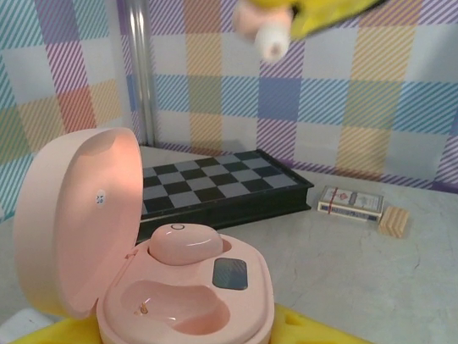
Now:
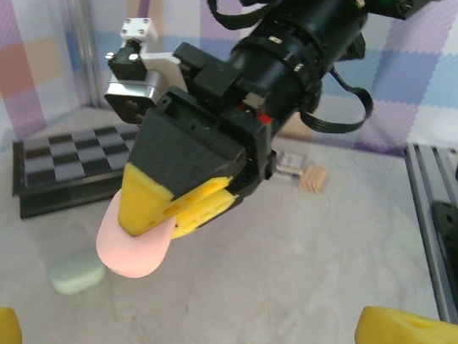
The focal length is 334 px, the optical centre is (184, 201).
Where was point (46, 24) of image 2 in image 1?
[110, 68]
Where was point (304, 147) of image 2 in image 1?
[376, 187]
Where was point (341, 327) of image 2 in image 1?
out of view
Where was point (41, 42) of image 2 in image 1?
[105, 85]
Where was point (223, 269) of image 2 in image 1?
hidden
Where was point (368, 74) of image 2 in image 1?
[448, 109]
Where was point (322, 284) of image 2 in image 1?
out of view
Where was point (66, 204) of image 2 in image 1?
hidden
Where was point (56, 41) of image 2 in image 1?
[117, 84]
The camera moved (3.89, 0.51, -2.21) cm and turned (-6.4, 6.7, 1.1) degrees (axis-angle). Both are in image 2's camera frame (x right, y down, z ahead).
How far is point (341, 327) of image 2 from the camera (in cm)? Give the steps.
Match in image 1: out of view, so can't triangulate
Depth by eye ≈ 31.9 cm
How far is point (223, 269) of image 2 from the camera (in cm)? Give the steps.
Match in image 1: hidden, so can't triangulate
Depth by eye ≈ 38.2 cm
